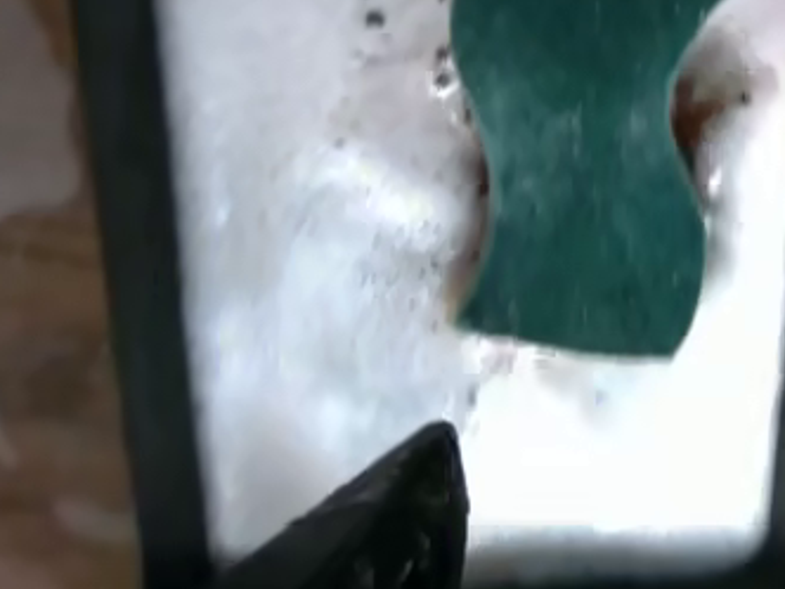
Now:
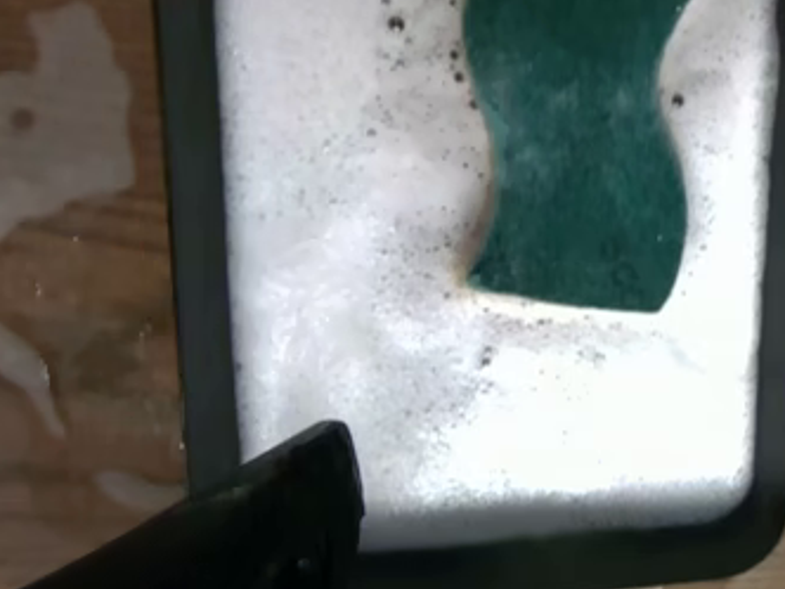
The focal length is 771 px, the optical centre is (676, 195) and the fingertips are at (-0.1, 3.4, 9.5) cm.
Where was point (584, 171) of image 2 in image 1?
[589, 207]
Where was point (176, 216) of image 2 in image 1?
[110, 236]
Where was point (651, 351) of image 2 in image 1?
[662, 389]
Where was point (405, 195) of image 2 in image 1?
[383, 211]
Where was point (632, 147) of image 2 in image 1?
[645, 180]
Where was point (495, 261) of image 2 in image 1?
[488, 301]
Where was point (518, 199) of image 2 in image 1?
[516, 235]
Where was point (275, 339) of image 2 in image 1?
[238, 376]
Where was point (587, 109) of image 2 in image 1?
[593, 137]
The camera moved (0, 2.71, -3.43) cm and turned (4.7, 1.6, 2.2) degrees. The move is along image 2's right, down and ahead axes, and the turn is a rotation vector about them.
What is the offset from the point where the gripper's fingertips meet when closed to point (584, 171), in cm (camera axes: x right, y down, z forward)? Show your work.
Same point in image 1: (589, 207)
Lens distortion: small
Without the rotation = (589, 207) rotated by (-4.7, -1.6, -2.2) degrees = (568, 274)
Shift in y = 274 − 171 = 103 px
Pixels from centre = 274 − 195 = 79 px
Depth = (focal length × move down − pixels from centre × move ahead) / shift = (771 × 2.71 − 79 × (-3.43)) / 103 = (2089.41 − (-270.97)) / 103 = 2360.38 / 103 = 22.9 cm
Right of the camera = (x − centre x) × depth / focal length = (584 − 676) × 22.9 / 771 = -2.7 cm
Down from the camera = (y − centre y) × depth / focal length = (171 − 195) × 22.9 / 771 = -0.7 cm
From the fingertips = (right, down, depth) − fingertips = (-2.7, -0.7, 22.9) − (-0.1, 3.4, 9.5) = (-2.6, -4.1, 13.4) cm
If I closed now, would that point be between the fingertips? no
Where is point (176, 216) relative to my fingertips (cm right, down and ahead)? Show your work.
Same point in image 1: (110, 236)
Lens distortion: small
Without the rotation = (110, 236) rotated by (-4.7, -1.6, -2.2) degrees = (74, 324)
Shift in y = 324 − 216 = 108 px
Pixels from centre = 324 − 195 = 129 px
Depth = (focal length × move down − pixels from centre × move ahead) / shift = (771 × 2.71 − 129 × (-3.43)) / 108 = (2089.41 − (-442.47)) / 108 = 2531.88 / 108 = 23.4 cm
Right of the camera ≈ -15.4 cm
Down from the camera ≈ 0.6 cm
From the fingertips = (right, down, depth) − fingertips = (-15.4, 0.6, 23.4) − (-0.1, 3.4, 9.5) = (-15.3, -2.8, 13.9) cm
If I closed now, would that point be between the fingertips? no
